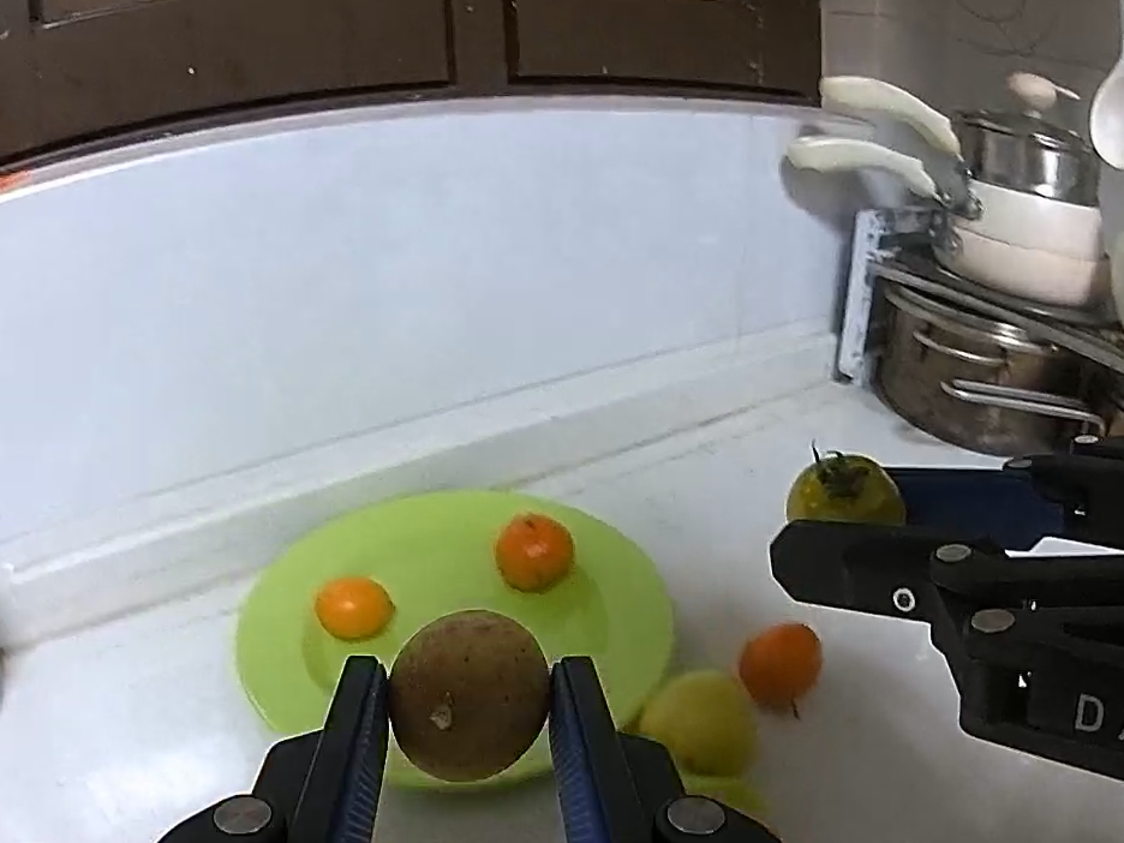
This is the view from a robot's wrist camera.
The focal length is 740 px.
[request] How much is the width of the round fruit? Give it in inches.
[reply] 1.0 inches
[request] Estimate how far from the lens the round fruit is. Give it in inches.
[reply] 4.2 inches
